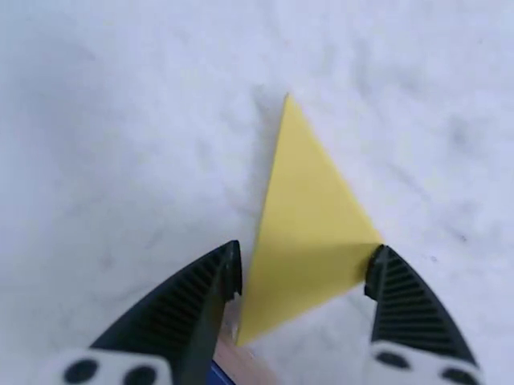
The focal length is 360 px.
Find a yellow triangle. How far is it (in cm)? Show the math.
Pixel: (318, 240)
Endpoints: (262, 219), (378, 245)
Span in pixels = sqrt((378 - 262)^2 + (245 - 219)^2) = 119 px
Physical span: about 4.0 cm
Distance = focal length * physical span / span in pixels = 360 * 4.0 / 119 = 12.1 cm
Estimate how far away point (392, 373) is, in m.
0.07
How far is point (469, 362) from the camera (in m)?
0.07
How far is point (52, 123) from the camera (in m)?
0.14
